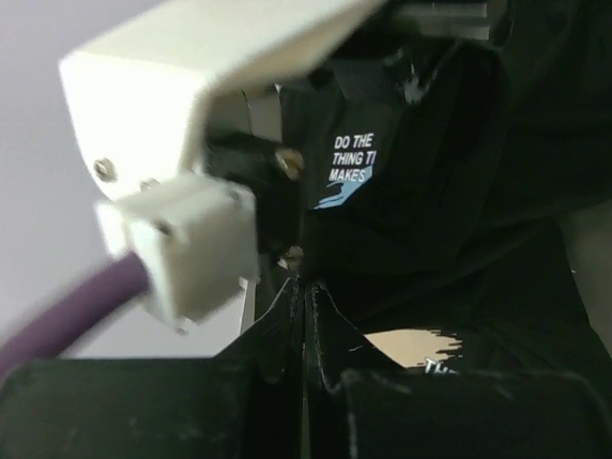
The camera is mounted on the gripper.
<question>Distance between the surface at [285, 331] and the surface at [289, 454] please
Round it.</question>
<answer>approx. 3 cm</answer>
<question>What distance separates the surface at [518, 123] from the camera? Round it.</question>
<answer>approx. 24 cm</answer>
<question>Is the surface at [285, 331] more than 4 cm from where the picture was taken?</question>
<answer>yes</answer>
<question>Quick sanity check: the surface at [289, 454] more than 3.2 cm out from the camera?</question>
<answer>yes</answer>
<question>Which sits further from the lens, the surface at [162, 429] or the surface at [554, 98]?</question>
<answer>the surface at [554, 98]</answer>
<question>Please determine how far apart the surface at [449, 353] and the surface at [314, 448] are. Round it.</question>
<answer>approx. 25 cm</answer>
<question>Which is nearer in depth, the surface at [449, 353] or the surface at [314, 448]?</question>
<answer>the surface at [314, 448]</answer>
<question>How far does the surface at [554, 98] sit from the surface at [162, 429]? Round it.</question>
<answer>approx. 27 cm</answer>
